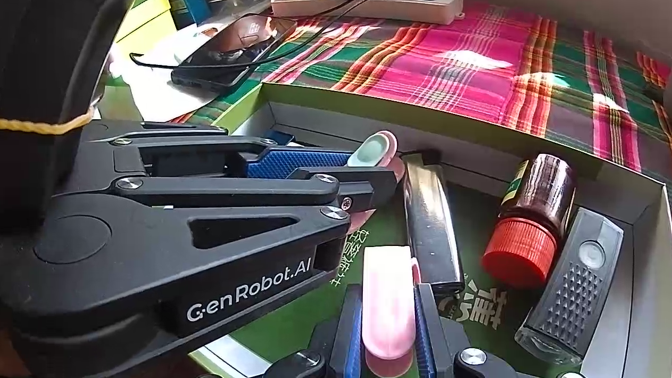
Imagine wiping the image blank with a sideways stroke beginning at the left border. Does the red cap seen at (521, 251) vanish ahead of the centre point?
no
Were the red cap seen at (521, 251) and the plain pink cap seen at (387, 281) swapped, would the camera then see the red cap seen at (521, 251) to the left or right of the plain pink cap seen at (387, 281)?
left
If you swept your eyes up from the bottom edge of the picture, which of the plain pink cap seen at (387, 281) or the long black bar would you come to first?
the plain pink cap
